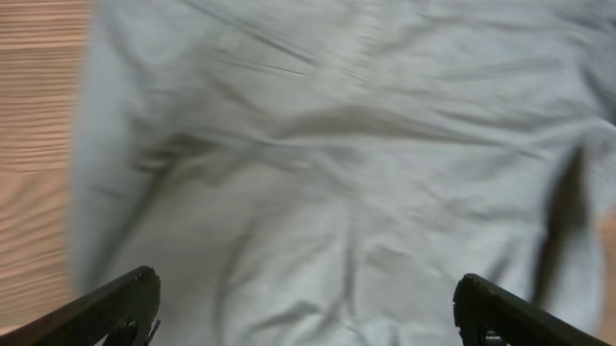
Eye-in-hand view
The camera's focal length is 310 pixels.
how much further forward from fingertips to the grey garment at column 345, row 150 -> 19.2 cm.
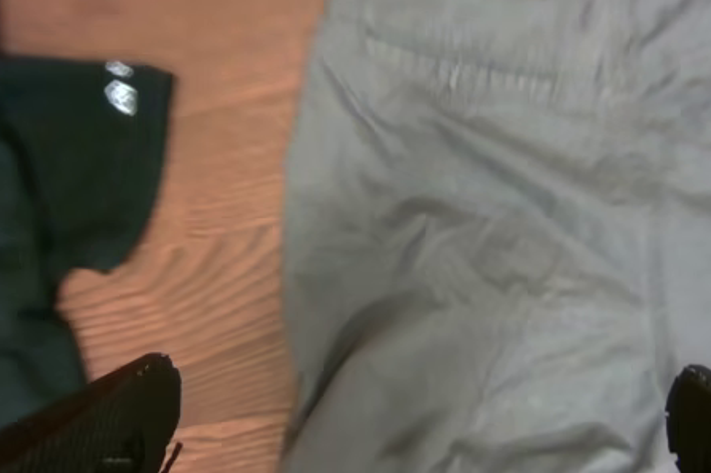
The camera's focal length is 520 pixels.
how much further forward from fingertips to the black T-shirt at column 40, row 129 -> 26.5 cm.
